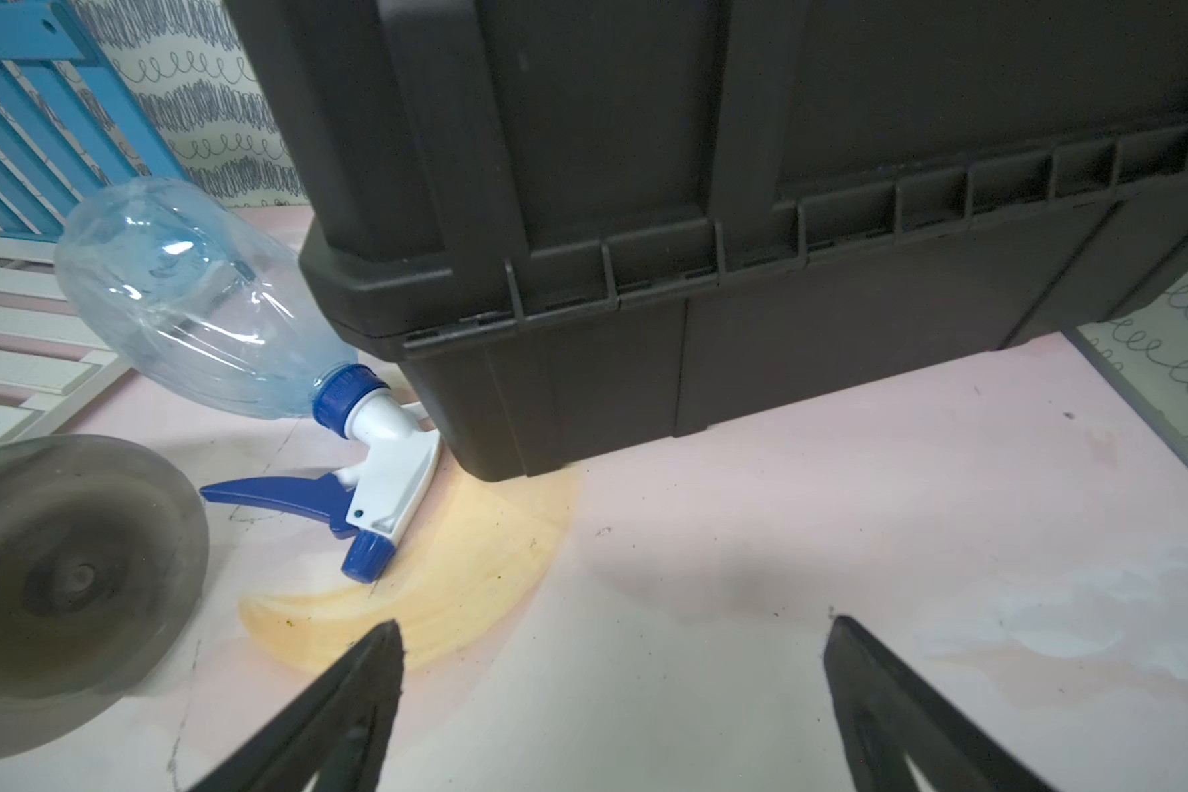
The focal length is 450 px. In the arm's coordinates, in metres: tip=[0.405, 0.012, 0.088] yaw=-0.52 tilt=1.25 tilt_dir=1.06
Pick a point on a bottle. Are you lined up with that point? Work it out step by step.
Bottle: at (190, 292)
Spot straight below the gripper: (617, 725)
Error right in the image ≈ -0.184 m
Error up in the image ≈ 0.132 m
Image right, in the arm's axes = (cos(yaw), sin(yaw)) = (cos(-0.52), sin(-0.52)) = (0.868, -0.497)
Image up, in the arm's axes = (-sin(yaw), cos(yaw)) = (0.497, 0.868)
Move = error right * image right + error up * image up = -0.184 * (0.868, -0.497) + 0.132 * (0.497, 0.868) = (-0.094, 0.206) m
Target = tip + move = (0.405, 0.012) + (-0.094, 0.206) = (0.311, 0.218) m
Length of the move = sqrt((-0.094)^2 + 0.206^2) = 0.226 m
Lined up (within 0.02 m)? 0.226 >= 0.02, so no
